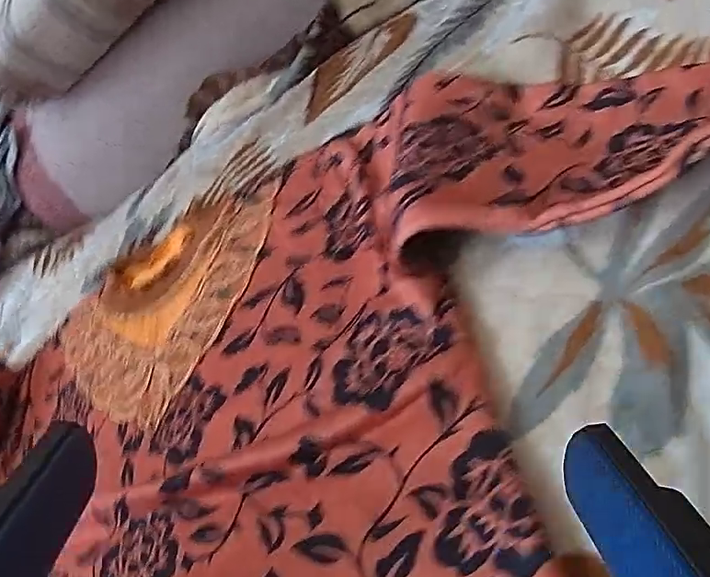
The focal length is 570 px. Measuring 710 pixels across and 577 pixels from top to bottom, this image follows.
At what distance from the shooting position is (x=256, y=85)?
641mm

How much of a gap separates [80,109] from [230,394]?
533 mm

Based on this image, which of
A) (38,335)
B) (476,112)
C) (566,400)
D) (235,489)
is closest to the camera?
(566,400)

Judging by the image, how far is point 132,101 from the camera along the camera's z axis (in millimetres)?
678

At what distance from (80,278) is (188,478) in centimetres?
42.2

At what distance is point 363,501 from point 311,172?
11.40 inches

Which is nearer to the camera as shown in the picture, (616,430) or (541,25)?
(616,430)

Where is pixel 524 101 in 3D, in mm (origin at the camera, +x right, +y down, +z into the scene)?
(120, -128, 367)

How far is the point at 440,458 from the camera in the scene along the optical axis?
25.8cm

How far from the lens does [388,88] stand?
0.503 m

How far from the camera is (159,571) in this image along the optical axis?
0.300 metres

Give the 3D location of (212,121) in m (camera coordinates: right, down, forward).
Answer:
(-0.176, -0.206, 0.666)

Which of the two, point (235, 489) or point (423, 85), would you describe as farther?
point (423, 85)

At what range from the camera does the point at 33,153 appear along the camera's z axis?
2.344 feet

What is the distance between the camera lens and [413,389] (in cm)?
28.1

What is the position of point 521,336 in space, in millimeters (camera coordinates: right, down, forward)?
(84, 25, 278)

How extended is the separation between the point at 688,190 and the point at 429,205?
14.4 centimetres

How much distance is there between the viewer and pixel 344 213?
41.8cm

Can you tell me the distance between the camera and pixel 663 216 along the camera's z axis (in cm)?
26.2

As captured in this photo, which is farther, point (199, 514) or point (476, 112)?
point (476, 112)

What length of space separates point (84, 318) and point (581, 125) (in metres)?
0.498

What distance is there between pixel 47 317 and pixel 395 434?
1.779 feet

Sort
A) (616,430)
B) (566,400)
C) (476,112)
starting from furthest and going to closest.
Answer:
(476,112), (566,400), (616,430)
